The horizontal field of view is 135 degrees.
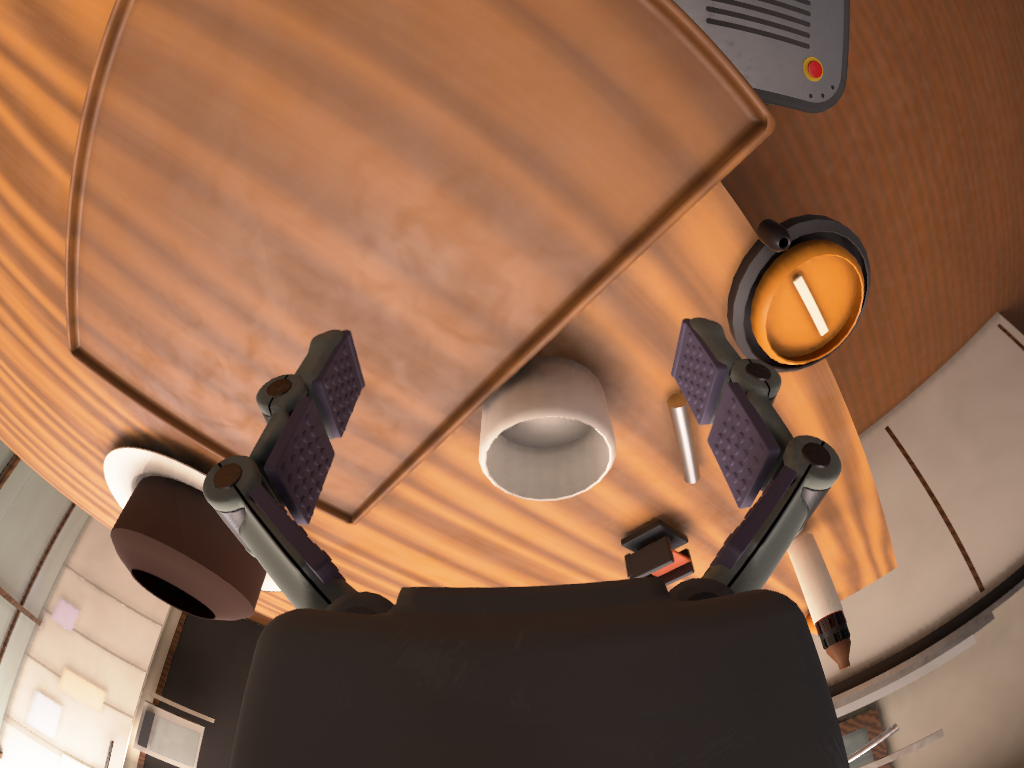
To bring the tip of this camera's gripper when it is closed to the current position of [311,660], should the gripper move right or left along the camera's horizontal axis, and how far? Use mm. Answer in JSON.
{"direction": "left", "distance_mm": 26}

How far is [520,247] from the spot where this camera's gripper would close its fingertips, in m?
0.113

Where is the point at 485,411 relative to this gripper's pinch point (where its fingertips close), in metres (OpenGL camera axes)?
(-0.020, -0.030, -0.154)

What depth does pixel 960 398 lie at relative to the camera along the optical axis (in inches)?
42.03

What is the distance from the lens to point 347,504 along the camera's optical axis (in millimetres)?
402

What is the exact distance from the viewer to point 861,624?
1.018 metres

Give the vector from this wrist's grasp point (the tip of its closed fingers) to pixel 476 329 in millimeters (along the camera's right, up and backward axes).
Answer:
(-24, 23, -128)

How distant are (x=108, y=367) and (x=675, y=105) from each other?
19.91 inches

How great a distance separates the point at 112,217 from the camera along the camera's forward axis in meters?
0.204

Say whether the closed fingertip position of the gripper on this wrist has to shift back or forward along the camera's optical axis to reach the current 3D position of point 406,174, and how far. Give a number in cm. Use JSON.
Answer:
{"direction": "forward", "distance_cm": 6.6}

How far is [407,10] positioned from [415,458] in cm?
30.3

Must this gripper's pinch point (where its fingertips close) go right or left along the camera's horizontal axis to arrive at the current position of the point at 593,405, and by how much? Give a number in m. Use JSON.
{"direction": "right", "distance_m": 0.049}

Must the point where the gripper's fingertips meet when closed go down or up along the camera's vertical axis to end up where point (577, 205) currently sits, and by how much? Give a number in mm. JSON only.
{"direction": "up", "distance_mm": 83}

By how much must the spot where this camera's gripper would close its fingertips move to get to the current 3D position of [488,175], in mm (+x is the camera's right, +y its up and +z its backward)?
(-14, 96, -67)

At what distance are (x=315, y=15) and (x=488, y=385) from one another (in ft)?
0.810

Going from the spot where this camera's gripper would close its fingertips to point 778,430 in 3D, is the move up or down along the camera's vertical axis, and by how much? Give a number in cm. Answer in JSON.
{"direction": "down", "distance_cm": 2.2}

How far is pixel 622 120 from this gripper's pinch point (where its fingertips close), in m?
0.138

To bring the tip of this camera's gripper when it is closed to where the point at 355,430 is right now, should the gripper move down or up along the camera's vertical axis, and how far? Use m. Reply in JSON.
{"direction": "down", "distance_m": 0.048}

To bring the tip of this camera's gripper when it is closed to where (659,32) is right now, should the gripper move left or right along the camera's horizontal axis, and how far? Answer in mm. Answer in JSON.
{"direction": "right", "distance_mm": 69}

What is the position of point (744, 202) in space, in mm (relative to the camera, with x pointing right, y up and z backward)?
(571, 446, -901)
